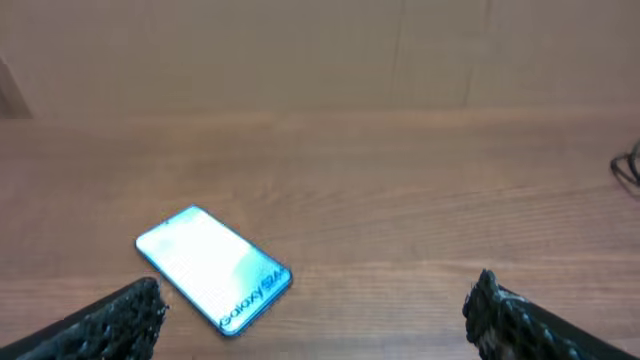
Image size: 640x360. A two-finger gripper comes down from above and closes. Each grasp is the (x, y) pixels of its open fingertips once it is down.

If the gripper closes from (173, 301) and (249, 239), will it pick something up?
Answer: Yes

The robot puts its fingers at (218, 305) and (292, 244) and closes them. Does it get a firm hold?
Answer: No

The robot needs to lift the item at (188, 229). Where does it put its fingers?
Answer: [[166, 294], [247, 237]]

